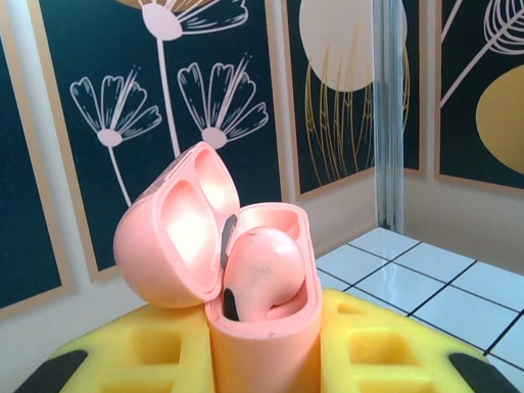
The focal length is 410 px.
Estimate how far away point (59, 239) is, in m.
0.475
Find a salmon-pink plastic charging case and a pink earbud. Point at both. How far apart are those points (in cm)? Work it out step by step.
Salmon-pink plastic charging case: at (266, 347), depth ≈ 6.5 cm
Pink earbud: at (266, 273), depth ≈ 7.4 cm
Difference across the image ≈ 1.0 cm
Depth difference = 7.4 - 6.5 = 0.9 cm
Straight-line distance = √(difference across the image² + depth difference²) = √(1.0² + 0.9²) = 1.3 cm
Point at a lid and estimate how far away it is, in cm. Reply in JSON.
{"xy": [154, 232], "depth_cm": 6.4}
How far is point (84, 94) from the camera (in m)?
0.468
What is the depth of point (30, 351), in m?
0.472
